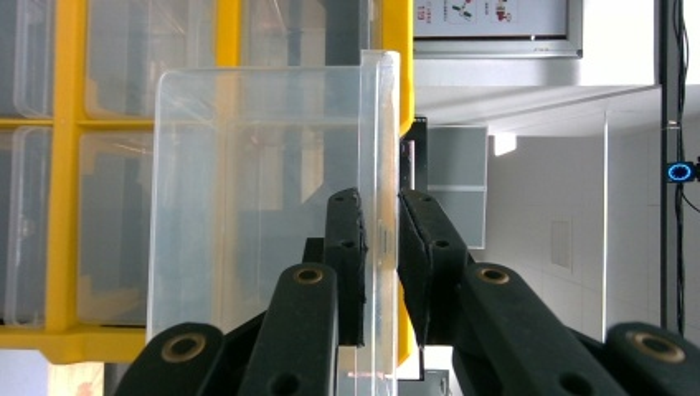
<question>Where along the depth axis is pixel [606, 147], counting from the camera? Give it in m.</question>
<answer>1.78</answer>
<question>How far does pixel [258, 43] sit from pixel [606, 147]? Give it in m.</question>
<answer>2.08</answer>
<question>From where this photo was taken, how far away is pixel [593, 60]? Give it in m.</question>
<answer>1.35</answer>
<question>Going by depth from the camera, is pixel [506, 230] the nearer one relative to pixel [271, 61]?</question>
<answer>No</answer>
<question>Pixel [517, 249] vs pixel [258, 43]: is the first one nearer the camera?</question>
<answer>No</answer>
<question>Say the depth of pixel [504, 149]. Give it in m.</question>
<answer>2.47</answer>
